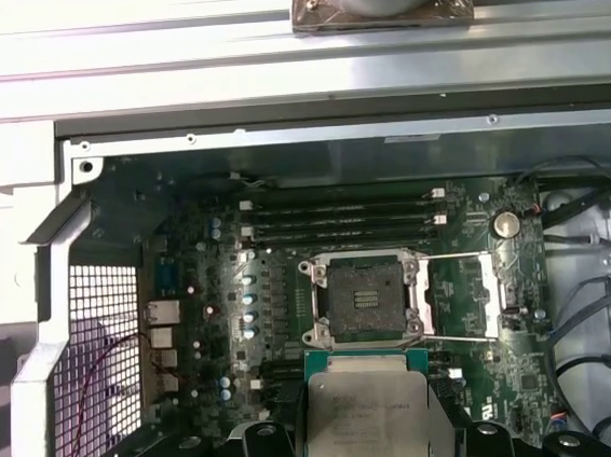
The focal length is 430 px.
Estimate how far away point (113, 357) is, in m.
0.27
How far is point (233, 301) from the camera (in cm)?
33.8
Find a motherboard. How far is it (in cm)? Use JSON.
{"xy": [267, 275], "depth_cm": 33.8}
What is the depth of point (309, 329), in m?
0.34
